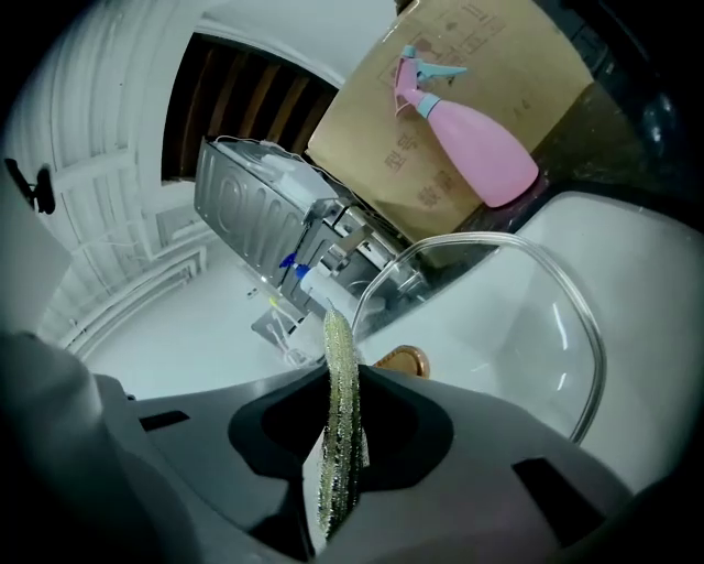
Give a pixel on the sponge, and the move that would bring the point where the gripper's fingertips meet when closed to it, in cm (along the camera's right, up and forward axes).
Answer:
(336, 354), offset (-0.1, 0.9, -0.9)

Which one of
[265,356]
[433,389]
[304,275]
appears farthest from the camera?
[265,356]

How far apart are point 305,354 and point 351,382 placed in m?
0.314

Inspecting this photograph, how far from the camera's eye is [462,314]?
0.151 metres

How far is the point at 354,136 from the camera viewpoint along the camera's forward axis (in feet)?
0.670

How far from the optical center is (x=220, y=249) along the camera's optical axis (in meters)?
2.259

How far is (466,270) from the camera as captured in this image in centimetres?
17.0

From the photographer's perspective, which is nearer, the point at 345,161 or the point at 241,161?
the point at 345,161

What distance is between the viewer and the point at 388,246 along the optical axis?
0.788 feet

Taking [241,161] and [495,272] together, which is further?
[241,161]

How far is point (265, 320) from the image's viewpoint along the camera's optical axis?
1966 mm

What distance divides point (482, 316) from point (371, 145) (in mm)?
265

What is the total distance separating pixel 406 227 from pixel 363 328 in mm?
197

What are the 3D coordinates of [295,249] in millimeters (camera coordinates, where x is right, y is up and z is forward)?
(-239, 142, 710)

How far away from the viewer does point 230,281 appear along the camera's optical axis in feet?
7.041

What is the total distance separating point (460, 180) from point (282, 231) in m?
0.674

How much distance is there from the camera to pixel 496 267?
13.6 cm

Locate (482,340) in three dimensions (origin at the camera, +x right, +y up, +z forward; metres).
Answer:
(0.115, -0.051, 0.117)
